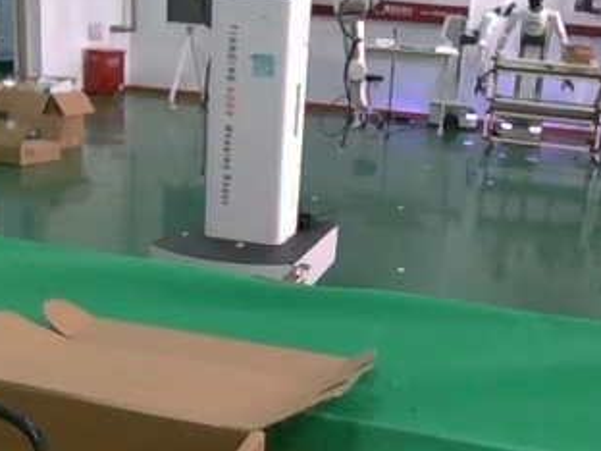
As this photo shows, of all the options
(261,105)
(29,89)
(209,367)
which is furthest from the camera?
(29,89)

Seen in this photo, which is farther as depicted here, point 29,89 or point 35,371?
point 29,89

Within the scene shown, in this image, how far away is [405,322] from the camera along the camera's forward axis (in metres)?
0.729

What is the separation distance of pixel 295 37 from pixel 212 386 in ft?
6.970

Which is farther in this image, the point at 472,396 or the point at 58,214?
the point at 58,214

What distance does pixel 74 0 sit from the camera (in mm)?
6720

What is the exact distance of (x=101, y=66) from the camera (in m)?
6.978

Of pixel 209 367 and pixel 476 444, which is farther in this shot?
pixel 209 367

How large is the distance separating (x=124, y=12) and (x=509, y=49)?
356.2cm

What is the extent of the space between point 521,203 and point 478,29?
7.208 feet

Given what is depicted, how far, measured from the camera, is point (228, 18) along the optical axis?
99.52 inches

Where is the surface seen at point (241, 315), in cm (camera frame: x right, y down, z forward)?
(-5.7, 8.9, 75.8)

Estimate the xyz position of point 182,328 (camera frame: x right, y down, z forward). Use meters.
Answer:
(-0.110, 0.098, 0.726)

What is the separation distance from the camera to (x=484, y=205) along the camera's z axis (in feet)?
14.220

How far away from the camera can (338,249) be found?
344.0 cm

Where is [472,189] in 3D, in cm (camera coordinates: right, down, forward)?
(108.4, -22.3, 466.5)

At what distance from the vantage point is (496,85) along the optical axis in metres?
5.891

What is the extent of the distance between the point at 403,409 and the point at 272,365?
131mm

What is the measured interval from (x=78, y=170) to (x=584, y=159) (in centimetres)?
362.5

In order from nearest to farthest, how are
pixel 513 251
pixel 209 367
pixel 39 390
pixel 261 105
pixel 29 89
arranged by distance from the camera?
pixel 39 390
pixel 209 367
pixel 261 105
pixel 513 251
pixel 29 89

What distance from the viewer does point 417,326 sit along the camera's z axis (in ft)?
2.375

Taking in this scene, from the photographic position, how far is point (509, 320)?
0.734 metres

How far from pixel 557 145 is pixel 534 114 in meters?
0.344
